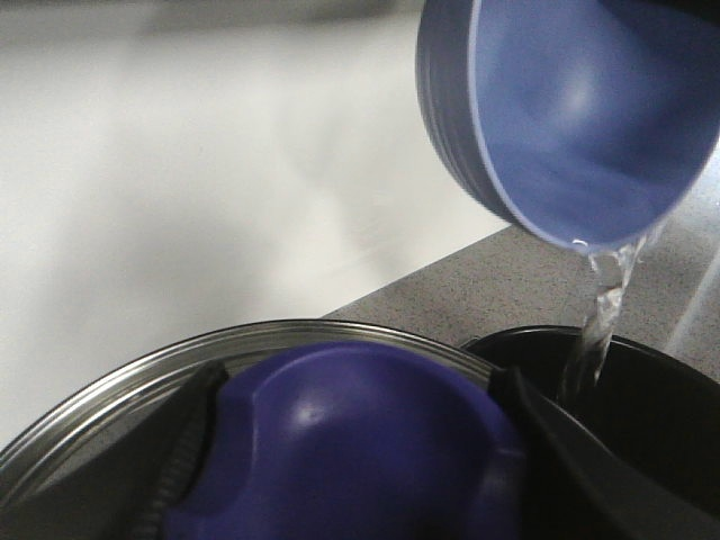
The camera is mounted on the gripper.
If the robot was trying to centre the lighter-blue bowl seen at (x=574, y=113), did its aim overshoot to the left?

Yes.

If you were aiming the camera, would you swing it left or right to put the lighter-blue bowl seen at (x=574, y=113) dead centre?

Right.

